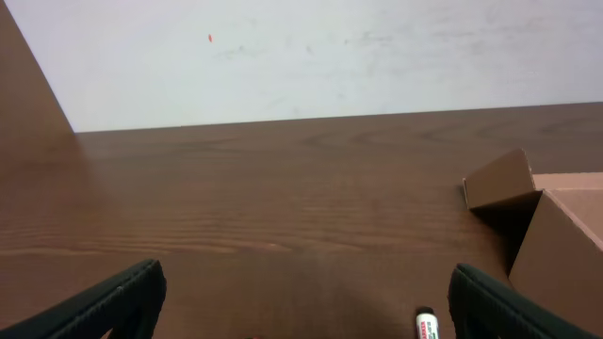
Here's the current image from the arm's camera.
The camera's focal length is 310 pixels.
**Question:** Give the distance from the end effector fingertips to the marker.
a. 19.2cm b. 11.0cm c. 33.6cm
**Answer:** a

